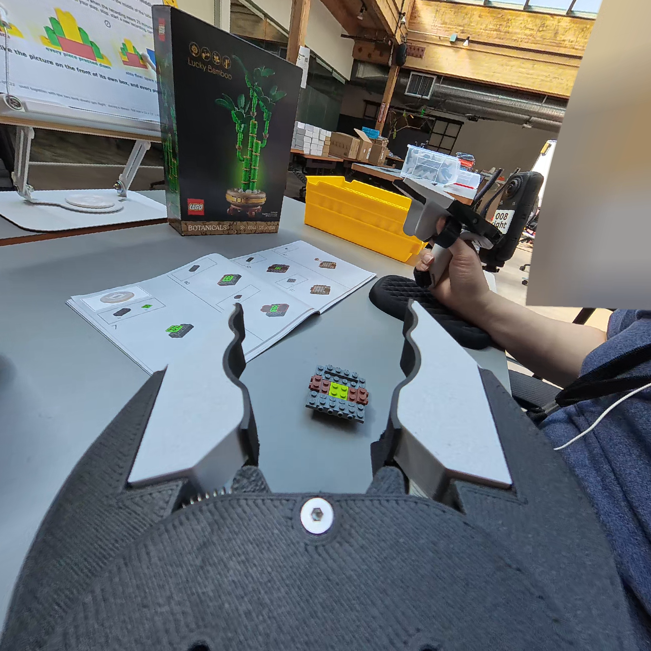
The distance of the black set box seen at (229, 141) from the surface at (216, 426) is about 47.3 centimeters.
A straight line from the surface at (504, 401) to the instruction booklet seen at (197, 303) would be 30.9 centimeters long.
Judging by eye, the instruction booklet seen at (197, 303) is 31.1 centimeters from the camera.
